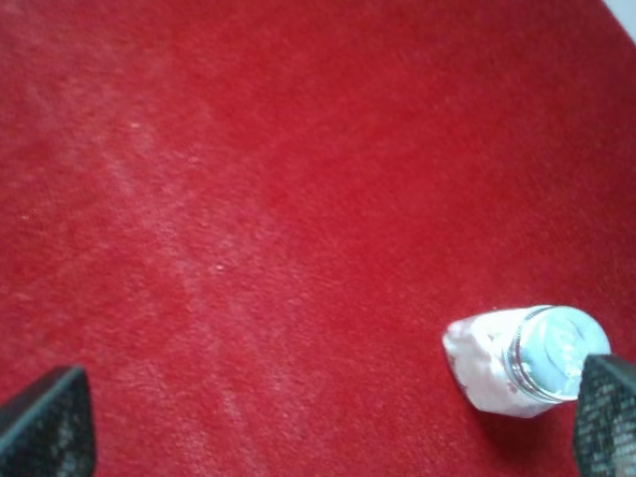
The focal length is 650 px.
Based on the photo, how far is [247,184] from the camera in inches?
12.10

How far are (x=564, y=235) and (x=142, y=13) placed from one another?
0.231 metres

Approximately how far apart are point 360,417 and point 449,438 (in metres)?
0.040

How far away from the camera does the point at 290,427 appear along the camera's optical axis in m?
0.285

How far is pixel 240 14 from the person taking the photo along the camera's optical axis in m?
0.327

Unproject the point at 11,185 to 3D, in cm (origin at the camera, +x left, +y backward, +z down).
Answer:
(13.9, -29.9, -2.4)

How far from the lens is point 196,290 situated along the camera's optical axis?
295 millimetres

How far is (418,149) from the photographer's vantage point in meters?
0.318

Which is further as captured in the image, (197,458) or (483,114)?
(483,114)

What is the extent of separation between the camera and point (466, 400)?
0.294 metres

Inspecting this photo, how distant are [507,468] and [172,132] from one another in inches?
8.47

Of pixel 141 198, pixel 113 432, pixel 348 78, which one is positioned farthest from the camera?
pixel 348 78

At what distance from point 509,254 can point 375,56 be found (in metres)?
0.117

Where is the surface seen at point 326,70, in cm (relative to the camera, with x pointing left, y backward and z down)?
(-0.4, -32.4, -8.3)

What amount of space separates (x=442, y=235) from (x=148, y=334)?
14.2 cm

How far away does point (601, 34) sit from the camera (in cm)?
34.3

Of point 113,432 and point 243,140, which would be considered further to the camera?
point 243,140

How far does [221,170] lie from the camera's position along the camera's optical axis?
308 mm

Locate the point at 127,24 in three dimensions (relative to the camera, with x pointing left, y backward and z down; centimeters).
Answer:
(9.3, -32.1, -10.4)

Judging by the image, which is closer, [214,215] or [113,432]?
[113,432]

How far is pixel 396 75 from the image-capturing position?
32.7 cm

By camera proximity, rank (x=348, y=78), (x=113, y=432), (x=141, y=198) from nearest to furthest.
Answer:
(x=113, y=432), (x=141, y=198), (x=348, y=78)

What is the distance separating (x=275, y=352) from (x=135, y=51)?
0.160 meters
